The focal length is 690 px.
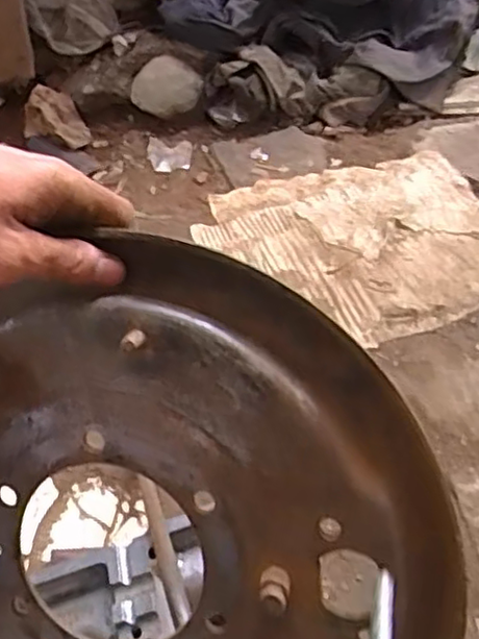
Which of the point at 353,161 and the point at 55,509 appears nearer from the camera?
the point at 55,509

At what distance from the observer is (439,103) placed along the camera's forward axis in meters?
1.06

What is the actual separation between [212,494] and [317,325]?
0.09 meters

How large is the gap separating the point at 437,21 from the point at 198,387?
903 mm

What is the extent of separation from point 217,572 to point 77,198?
0.597ft

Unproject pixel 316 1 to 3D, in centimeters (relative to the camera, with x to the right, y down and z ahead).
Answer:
(10.7, -45.5, 98.0)

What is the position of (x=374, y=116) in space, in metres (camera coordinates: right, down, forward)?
(0.193, -0.299, 1.032)

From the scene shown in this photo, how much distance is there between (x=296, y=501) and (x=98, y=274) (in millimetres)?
131

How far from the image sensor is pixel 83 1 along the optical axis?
1101 mm

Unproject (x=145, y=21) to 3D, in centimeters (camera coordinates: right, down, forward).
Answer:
(-16.1, -51.0, 113.6)

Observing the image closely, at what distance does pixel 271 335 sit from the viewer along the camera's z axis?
0.32 meters

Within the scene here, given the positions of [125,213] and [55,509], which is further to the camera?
[55,509]

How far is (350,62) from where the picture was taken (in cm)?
101.5

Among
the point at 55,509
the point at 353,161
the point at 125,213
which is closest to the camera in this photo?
the point at 125,213

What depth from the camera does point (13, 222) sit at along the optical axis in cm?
27.1

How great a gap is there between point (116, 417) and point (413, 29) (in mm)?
902

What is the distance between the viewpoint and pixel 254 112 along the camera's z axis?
3.405 feet

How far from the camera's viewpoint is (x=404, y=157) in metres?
0.97

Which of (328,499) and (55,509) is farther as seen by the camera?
(55,509)

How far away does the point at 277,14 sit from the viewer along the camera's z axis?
3.275 feet

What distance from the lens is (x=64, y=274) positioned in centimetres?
29.5

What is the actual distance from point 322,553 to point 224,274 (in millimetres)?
127

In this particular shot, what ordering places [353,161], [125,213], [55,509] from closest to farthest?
[125,213] < [55,509] < [353,161]
